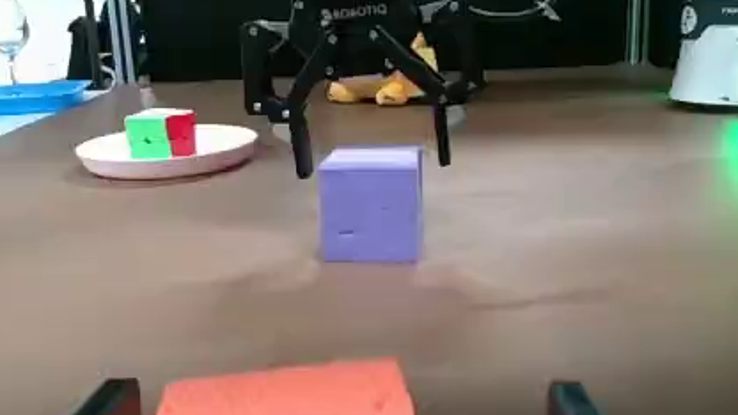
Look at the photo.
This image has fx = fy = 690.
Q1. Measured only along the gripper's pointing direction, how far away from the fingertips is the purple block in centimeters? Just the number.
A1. 25.9

